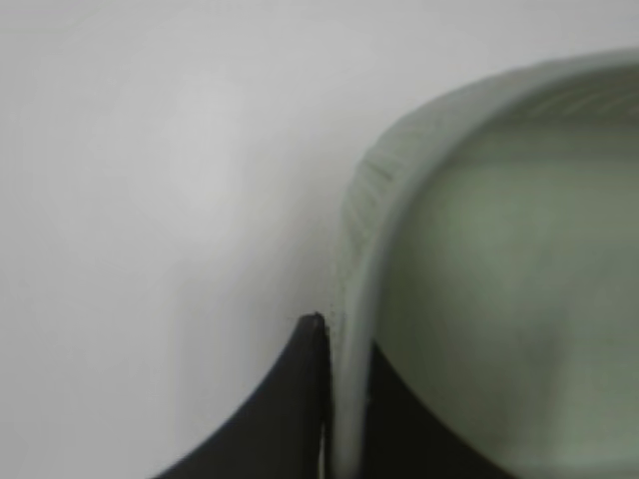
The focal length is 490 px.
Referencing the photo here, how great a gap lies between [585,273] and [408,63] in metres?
0.110

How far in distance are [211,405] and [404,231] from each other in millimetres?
123

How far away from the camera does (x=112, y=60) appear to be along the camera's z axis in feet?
0.651

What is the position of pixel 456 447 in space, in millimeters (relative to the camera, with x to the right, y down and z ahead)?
(19, 31, 68)

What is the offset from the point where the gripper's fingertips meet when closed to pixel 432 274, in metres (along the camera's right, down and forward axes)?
(0.037, -0.014, 0.050)

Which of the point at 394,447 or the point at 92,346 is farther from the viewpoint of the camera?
the point at 92,346

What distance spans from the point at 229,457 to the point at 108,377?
0.568 ft

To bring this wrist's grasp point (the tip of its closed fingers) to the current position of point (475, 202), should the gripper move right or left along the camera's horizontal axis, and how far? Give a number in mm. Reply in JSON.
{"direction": "right", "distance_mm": 51}

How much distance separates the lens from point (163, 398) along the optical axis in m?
0.218

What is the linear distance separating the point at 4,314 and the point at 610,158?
24.2 cm

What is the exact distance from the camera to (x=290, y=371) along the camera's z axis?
0.090m

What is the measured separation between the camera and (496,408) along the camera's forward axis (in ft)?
0.594

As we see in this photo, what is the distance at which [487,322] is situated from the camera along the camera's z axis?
6.88 inches

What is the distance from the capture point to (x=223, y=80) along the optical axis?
0.673 feet

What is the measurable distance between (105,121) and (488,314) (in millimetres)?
166

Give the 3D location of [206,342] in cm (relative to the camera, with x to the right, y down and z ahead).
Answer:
(-5.0, 5.3, 21.8)

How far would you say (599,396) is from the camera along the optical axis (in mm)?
184

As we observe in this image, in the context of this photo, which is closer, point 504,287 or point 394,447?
point 394,447

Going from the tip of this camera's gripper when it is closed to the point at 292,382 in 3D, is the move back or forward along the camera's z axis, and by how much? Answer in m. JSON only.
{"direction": "back", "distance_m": 0.034}

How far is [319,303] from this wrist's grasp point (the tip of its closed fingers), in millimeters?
101

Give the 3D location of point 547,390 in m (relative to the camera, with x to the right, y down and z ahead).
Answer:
(0.084, 0.061, 0.182)

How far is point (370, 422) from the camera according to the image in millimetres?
75

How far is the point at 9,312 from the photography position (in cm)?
20.6

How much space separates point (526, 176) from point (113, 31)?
0.167m
